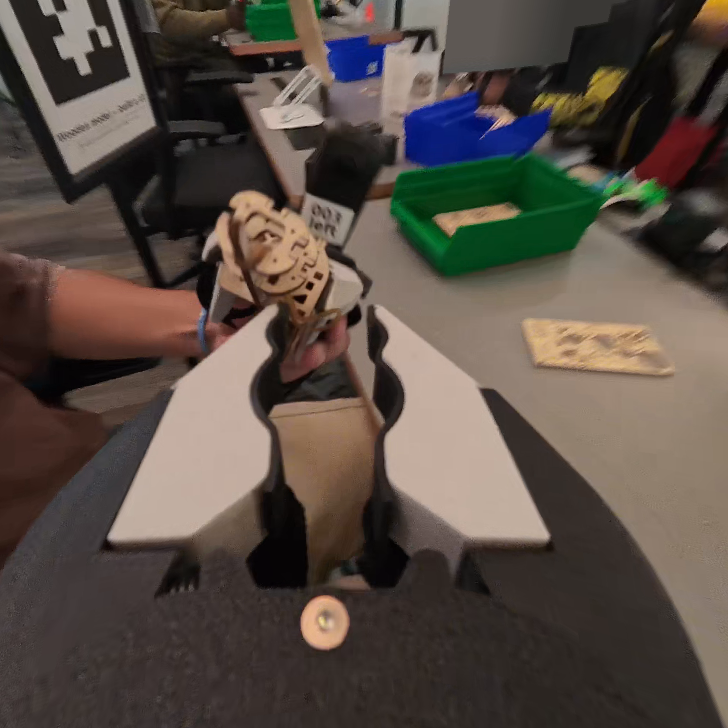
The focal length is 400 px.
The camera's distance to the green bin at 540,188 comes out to 77.5 cm.
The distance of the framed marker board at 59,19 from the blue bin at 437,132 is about 68.2 cm.
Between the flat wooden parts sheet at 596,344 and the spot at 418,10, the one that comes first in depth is the flat wooden parts sheet at 596,344.
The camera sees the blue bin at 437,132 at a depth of 85.2 cm.
